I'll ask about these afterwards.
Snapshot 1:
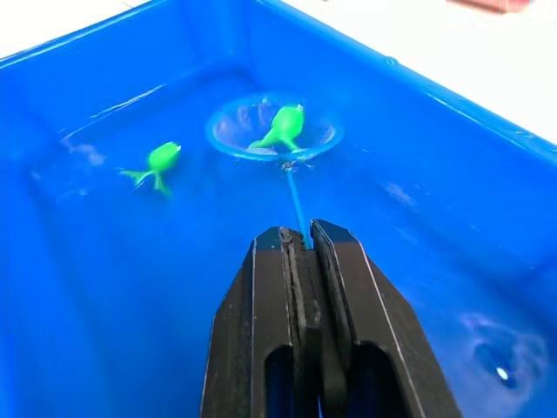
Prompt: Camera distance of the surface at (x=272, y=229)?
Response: 8.1 centimeters

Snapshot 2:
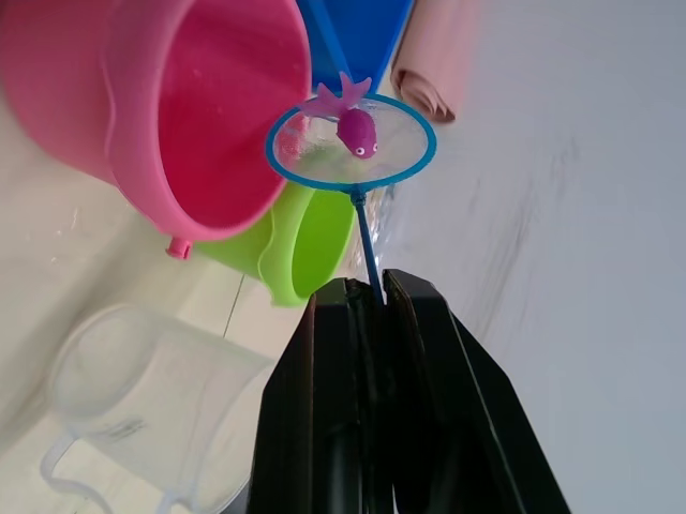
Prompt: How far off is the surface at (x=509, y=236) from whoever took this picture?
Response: 70.4 centimeters

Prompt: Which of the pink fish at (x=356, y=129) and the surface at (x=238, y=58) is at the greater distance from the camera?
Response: the surface at (x=238, y=58)

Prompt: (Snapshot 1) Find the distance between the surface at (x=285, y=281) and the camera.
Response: 6.5 centimeters

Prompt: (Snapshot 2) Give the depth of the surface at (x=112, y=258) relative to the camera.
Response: 25.6 centimeters

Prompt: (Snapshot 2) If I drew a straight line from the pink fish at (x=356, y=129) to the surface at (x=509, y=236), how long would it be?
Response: 59.4 centimeters

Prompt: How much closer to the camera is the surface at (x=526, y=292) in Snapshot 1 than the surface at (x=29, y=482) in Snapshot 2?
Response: 10.7 centimeters

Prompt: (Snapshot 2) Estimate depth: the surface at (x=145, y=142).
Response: 13.2 centimeters

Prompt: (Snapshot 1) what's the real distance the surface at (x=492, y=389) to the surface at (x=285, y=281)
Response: 10.9 centimeters

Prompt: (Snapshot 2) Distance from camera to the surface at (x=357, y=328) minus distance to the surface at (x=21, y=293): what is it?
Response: -14.0 centimeters

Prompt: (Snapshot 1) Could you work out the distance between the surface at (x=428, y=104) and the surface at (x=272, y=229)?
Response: 9.2 centimeters

